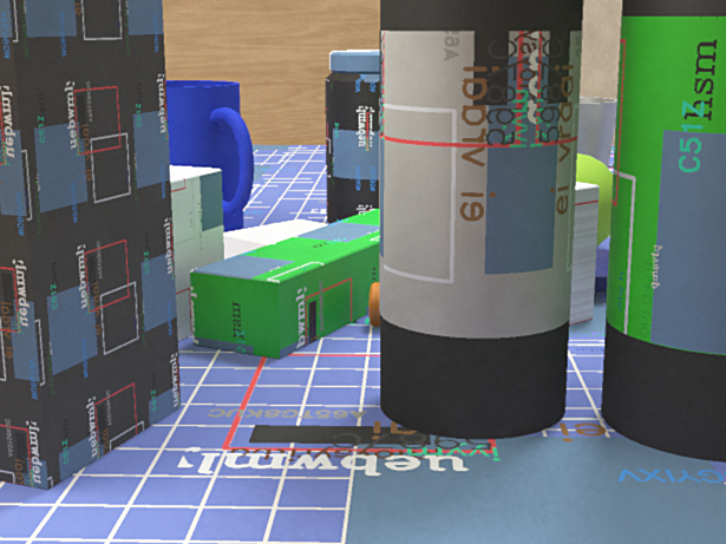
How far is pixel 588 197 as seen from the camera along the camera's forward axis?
0.543 meters

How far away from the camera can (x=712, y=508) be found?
346 mm

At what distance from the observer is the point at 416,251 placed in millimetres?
396

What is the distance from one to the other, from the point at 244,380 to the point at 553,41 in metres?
0.199

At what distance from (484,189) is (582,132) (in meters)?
0.471

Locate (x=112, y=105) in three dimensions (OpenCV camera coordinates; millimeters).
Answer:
(-88, -58, 377)

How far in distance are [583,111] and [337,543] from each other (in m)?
0.568

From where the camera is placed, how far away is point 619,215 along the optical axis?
0.398 meters

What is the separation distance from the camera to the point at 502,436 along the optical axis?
0.404 meters

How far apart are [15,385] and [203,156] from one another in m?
0.402

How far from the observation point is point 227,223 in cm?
76.3

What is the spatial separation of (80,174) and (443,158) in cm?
12.6

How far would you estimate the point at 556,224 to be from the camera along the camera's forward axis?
0.396 metres

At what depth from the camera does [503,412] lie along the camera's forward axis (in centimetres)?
40.2

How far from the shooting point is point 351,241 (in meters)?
0.578

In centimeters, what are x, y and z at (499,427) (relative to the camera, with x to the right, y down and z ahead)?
(5.2, 5.9, 40.3)

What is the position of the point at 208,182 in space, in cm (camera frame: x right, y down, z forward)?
(-7.8, -4.5, 53.9)

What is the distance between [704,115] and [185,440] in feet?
0.722
